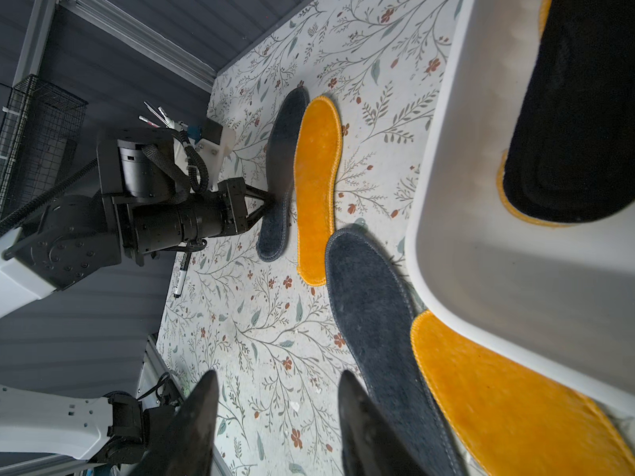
For the TCP to aim directly at the black insole seen at (595, 121), the required in-plane correction is 18.7 cm right and 7.2 cm up.
Ignoring sideways offset, the black insole seen at (595, 121) is ahead of the fingertips along the approach axis by 11.0 cm.
